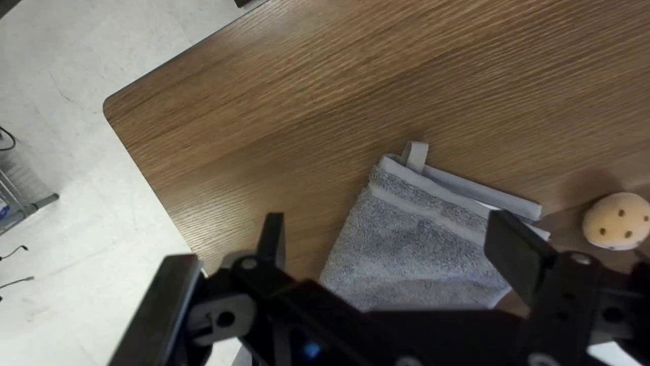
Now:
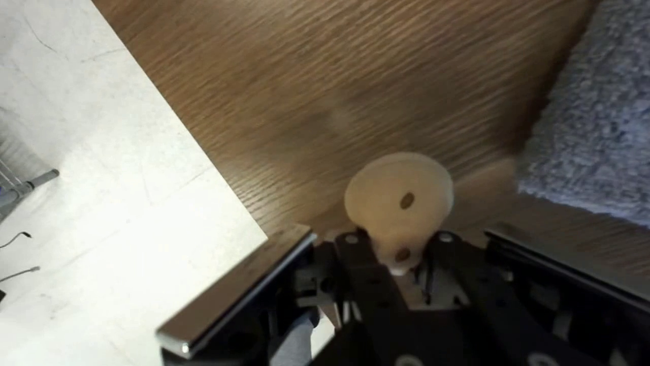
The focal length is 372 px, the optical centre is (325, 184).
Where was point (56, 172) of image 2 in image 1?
[56, 195]
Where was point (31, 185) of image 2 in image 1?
[36, 207]
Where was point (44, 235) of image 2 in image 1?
[38, 248]
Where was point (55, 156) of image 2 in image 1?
[57, 183]
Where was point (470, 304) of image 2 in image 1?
on the gripper
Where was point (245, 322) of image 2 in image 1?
on the gripper
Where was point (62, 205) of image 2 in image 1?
[57, 224]
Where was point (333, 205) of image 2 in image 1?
hidden
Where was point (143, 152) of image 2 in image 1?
[135, 187]
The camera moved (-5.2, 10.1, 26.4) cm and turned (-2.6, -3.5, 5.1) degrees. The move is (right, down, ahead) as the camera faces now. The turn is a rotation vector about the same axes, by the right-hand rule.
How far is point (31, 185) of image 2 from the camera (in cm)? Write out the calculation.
Match in image 1: (36, 207)
Lens distortion: small
With the camera's turn undone = (36, 207) rotated by (2.6, 3.5, -5.1) degrees = (74, 213)
Parallax in x = 74 - 31 = 43 px
Pixels from centre = 74 - 325 = -251 px
Depth = (focal length × move right - pixels from centre × move ahead) / parallax = (372 × (-5.2) - (-251) × 26.4) / 43 = (-1934.4 - (-6626.4)) / 43 = 4692 / 43 = 109.1 cm
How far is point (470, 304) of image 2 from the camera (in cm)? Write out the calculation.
Match in image 1: it moves with the camera, so can't triangulate
Depth ≈ 8.9 cm
